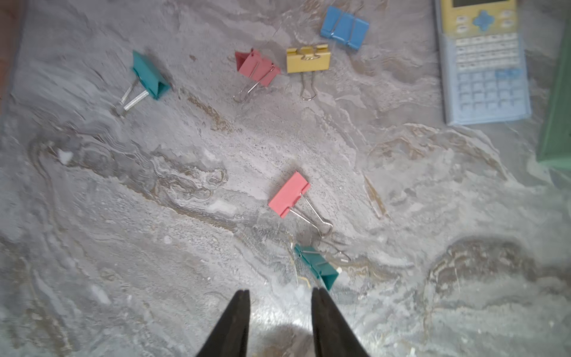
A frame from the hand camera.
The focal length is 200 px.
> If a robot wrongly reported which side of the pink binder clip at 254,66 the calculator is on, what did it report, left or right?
left
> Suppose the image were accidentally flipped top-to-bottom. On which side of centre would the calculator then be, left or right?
right
